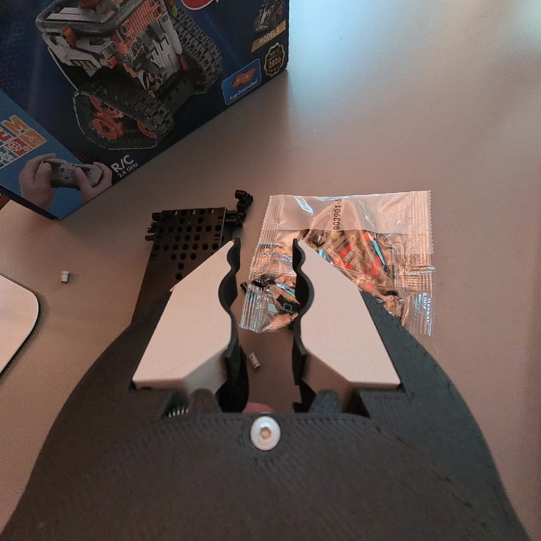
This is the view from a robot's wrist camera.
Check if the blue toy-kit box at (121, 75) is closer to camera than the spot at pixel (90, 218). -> yep
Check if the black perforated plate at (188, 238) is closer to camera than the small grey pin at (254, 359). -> nope
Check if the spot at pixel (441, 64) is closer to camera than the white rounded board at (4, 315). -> nope
